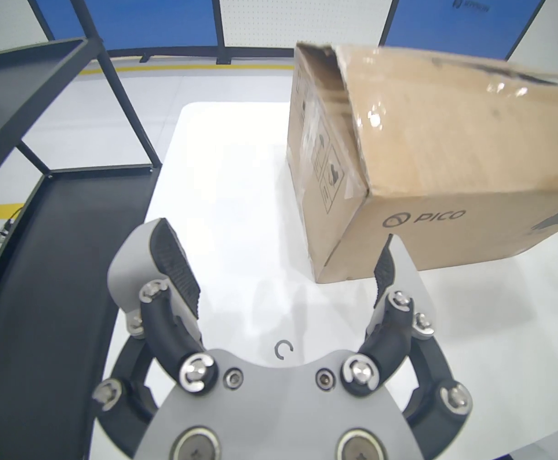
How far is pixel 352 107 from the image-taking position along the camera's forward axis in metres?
0.14

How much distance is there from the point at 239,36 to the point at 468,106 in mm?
2458

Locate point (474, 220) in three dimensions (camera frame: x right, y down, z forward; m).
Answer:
(0.154, -0.007, 0.165)

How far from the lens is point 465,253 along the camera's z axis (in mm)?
233

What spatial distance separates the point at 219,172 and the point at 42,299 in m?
0.48

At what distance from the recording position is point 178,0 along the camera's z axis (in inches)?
64.94

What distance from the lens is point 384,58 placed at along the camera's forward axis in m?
0.15

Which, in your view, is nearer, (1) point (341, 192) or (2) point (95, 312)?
(1) point (341, 192)

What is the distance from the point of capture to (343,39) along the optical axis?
73.89 inches

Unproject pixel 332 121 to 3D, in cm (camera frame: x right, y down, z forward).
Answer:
(4.0, -8.3, 16.3)

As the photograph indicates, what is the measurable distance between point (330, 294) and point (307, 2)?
7.904ft

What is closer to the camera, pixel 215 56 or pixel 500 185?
pixel 500 185

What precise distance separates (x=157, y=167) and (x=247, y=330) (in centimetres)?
64.0

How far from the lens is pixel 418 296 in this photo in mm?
87

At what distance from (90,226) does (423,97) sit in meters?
0.74

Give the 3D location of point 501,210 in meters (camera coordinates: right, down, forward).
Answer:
(0.169, -0.015, 0.155)

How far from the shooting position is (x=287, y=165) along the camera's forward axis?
0.37 m

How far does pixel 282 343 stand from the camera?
0.23m

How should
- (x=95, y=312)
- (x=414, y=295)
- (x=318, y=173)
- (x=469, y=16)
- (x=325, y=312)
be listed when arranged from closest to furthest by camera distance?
(x=414, y=295) < (x=318, y=173) < (x=325, y=312) < (x=95, y=312) < (x=469, y=16)

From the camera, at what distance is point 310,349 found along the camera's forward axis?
8.77 inches

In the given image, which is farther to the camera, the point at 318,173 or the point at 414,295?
the point at 318,173

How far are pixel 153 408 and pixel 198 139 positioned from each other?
0.41 m

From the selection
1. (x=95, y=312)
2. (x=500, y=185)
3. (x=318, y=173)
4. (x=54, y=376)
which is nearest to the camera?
(x=500, y=185)
